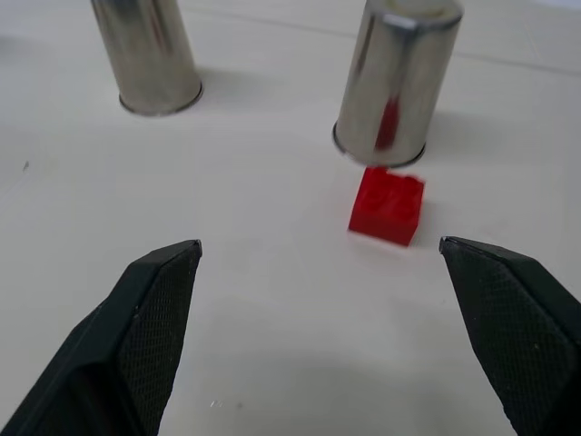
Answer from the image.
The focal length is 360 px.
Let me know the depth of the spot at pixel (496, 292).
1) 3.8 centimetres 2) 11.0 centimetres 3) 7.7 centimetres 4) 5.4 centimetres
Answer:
3) 7.7 centimetres
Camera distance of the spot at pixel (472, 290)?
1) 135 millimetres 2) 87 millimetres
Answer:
2) 87 millimetres
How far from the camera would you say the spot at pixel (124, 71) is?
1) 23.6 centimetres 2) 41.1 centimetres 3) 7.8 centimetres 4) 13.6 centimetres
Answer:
1) 23.6 centimetres
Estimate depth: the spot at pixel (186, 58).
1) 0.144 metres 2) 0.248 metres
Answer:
2) 0.248 metres
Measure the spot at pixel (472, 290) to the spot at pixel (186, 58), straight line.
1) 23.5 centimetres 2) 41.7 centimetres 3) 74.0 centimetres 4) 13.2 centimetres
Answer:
1) 23.5 centimetres
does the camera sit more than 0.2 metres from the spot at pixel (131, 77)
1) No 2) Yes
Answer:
2) Yes
